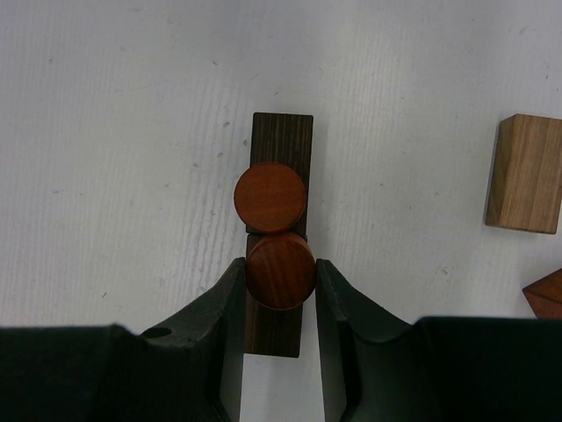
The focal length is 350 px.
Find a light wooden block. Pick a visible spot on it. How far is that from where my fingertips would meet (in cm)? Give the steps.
Where the fingertips would meet: at (284, 258), depth ≈ 14.9 cm
Light wooden block: at (525, 189), depth ≈ 17.4 cm
Ahead = object depth - fingertip depth = 17.4 - 14.9 = 2.5 cm
Right of the fingertips ≈ 12.2 cm
Down from the fingertips ≈ -3.2 cm
Straight-line distance = √(ahead² + right² + down²) = √(2.5² + 12.2² + (-3.2)²) = 12.9 cm
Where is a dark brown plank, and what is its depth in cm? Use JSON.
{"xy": [282, 136], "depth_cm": 16.1}
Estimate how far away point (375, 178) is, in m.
0.189
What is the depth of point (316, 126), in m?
0.191
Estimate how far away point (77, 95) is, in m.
0.199
